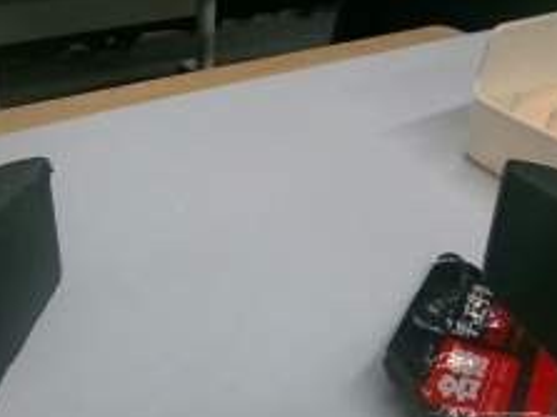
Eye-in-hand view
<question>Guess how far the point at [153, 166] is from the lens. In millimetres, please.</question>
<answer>approximately 365 millimetres</answer>
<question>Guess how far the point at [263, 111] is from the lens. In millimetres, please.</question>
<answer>approximately 448 millimetres</answer>
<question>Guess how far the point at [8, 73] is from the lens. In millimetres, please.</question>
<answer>approximately 1941 millimetres</answer>
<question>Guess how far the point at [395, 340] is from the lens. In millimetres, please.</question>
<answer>approximately 252 millimetres</answer>
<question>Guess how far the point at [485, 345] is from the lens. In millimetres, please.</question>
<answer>approximately 257 millimetres</answer>
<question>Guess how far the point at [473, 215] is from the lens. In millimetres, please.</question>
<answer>approximately 358 millimetres</answer>
